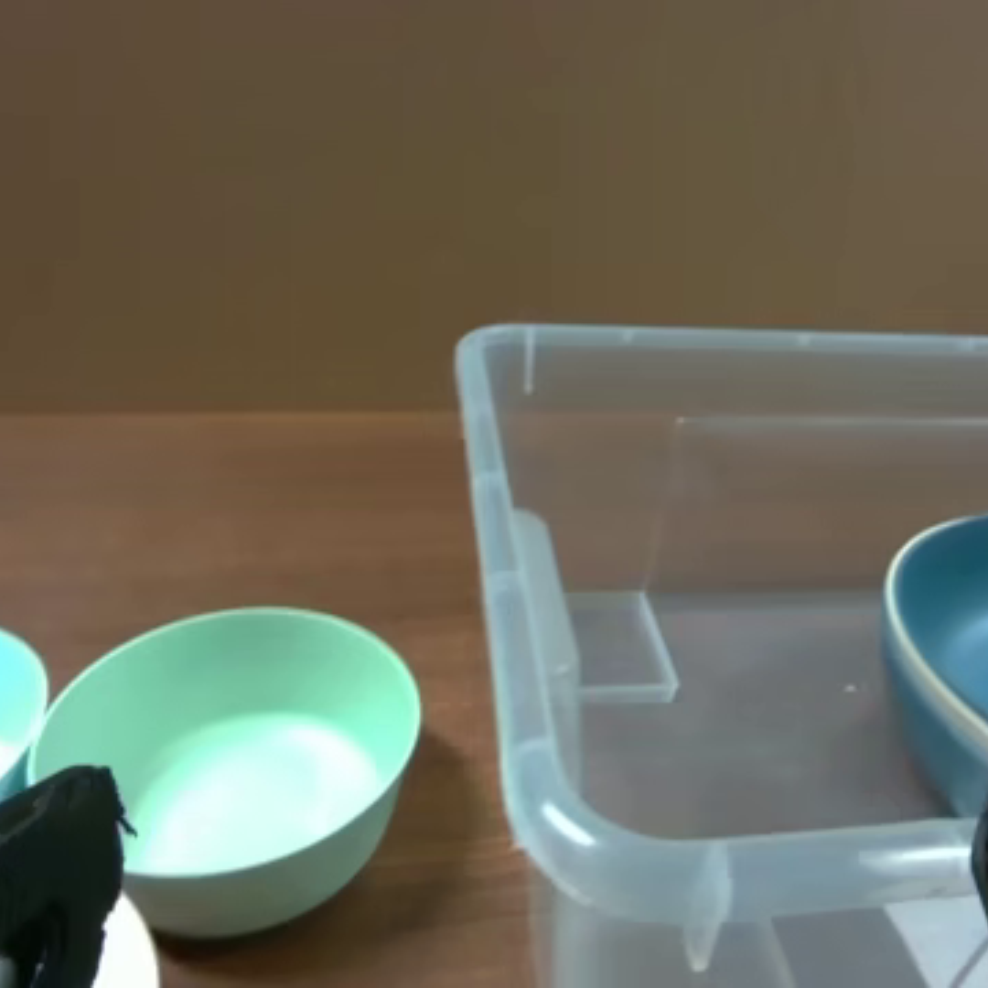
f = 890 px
(1) Does the extended centerline of the gripper come within 5 cm of the container seen at (712,467)?
Solution: no
(2) State the lateral offset of the pale green cup with respect to the gripper tips. Give it in centimetres.
Solution: The arm's lateral step to align the jaws with the pale green cup is 11.7 cm to the left.
(3) Guess how far the pale green cup is from the lens. Give it in centimetres.
Solution: The estimated depth of the pale green cup from the camera is 34.4 cm.
